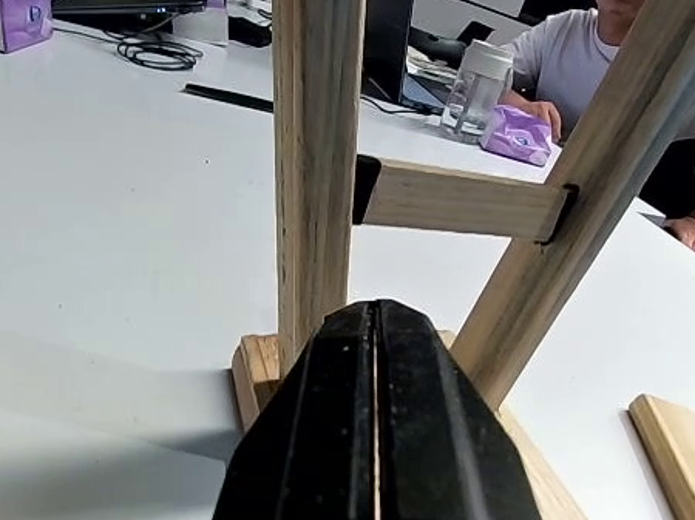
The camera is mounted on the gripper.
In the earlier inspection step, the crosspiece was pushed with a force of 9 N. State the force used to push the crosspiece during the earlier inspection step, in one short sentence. The crosspiece was pushed with a force of 9 N.
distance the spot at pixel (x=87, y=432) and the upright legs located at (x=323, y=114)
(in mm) approx 158 mm
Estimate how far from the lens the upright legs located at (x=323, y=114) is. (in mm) Maybe 132 mm.
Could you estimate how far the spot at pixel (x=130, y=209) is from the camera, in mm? Depth: 342 mm.
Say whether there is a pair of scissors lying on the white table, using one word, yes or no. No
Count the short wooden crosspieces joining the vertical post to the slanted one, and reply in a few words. One crosspiece
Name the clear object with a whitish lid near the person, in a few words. A transparent bottle or jar
